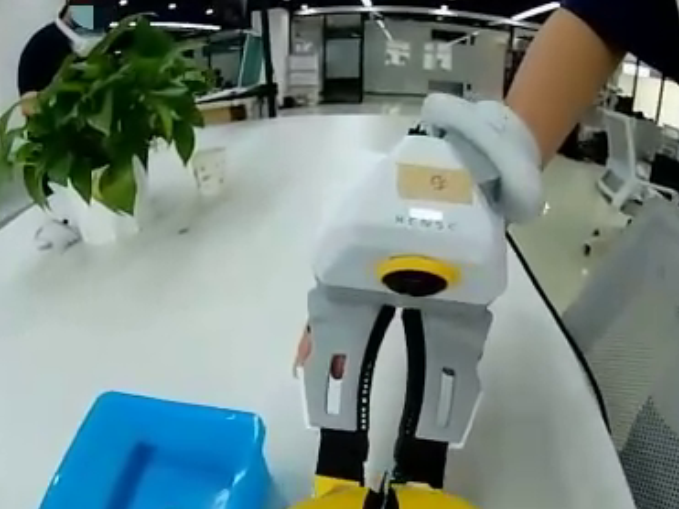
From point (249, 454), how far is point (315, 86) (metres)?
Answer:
6.479 metres
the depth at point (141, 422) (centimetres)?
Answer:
21.7 centimetres
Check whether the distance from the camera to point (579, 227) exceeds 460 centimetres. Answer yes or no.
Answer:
No
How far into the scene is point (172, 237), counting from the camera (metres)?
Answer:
0.554 metres
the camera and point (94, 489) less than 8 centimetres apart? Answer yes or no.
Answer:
No
